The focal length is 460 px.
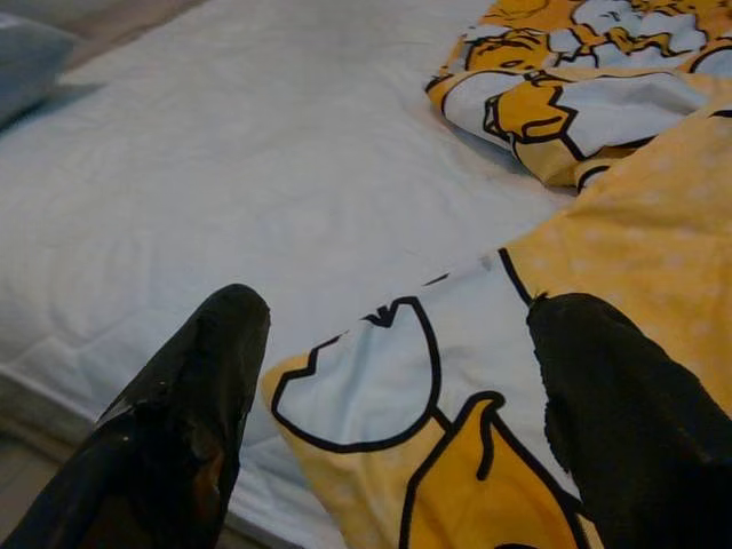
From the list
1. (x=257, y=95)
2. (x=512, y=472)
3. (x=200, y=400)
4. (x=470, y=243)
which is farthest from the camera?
(x=257, y=95)

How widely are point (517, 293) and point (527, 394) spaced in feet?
0.232

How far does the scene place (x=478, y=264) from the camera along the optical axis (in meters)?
0.329

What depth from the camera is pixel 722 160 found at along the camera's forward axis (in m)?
0.296

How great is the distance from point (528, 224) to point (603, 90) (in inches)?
5.08

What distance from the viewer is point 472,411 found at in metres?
0.267

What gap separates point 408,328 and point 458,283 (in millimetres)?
50

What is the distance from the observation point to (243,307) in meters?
0.097

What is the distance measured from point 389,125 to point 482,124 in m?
0.123

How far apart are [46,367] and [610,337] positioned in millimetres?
479

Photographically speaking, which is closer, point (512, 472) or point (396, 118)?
point (512, 472)

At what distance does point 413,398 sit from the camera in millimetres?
280

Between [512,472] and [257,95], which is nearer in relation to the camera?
[512,472]

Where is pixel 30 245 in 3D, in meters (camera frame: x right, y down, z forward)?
(-0.342, -0.030, 0.477)

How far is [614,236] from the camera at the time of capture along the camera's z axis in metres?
0.313

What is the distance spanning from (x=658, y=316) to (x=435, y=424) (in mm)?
149

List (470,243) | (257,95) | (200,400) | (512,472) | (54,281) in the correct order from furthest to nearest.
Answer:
(257,95)
(54,281)
(470,243)
(512,472)
(200,400)

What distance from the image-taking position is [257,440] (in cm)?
32.4

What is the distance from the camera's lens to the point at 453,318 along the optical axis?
305mm

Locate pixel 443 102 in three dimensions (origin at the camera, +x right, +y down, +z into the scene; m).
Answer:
(0.087, -0.183, 0.489)

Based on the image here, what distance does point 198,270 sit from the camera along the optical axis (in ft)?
1.337

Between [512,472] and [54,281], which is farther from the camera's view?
[54,281]

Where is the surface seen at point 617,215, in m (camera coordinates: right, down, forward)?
(0.176, -0.040, 0.315)
